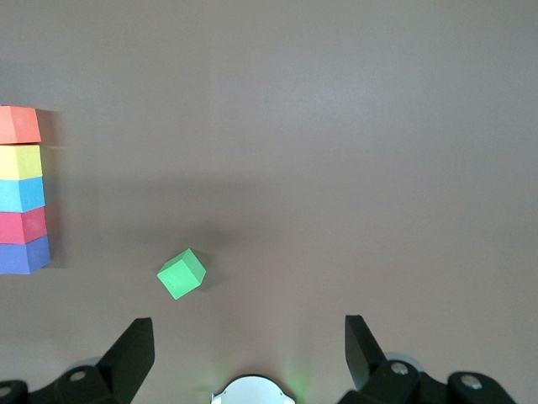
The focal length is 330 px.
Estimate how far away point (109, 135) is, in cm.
61.2
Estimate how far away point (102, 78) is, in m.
0.591
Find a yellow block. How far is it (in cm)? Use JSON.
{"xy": [19, 160], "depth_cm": 57.5}
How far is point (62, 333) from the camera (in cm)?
70.6
